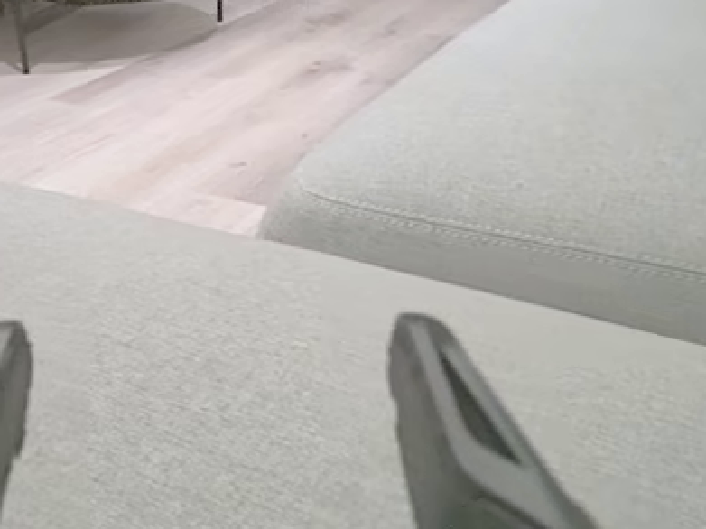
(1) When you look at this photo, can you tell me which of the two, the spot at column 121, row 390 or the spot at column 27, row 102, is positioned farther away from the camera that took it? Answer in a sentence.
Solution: Of the two, the spot at column 121, row 390 and the spot at column 27, row 102, the farther is the spot at column 27, row 102.
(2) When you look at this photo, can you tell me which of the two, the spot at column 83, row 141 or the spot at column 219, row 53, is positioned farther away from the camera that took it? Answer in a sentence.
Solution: Of the two, the spot at column 83, row 141 and the spot at column 219, row 53, the farther is the spot at column 219, row 53.
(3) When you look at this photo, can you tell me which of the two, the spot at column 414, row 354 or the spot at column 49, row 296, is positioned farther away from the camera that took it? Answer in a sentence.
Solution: Of the two, the spot at column 414, row 354 and the spot at column 49, row 296, the farther is the spot at column 49, row 296.
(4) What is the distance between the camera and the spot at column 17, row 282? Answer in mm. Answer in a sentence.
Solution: Relative to the camera, the spot at column 17, row 282 sits at a depth of 444 millimetres.
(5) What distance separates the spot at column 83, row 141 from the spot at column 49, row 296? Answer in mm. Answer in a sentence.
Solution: The distance of the spot at column 83, row 141 from the spot at column 49, row 296 is about 1346 millimetres.
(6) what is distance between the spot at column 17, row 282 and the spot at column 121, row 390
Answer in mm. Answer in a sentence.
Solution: From the spot at column 17, row 282 to the spot at column 121, row 390 it is 124 millimetres.
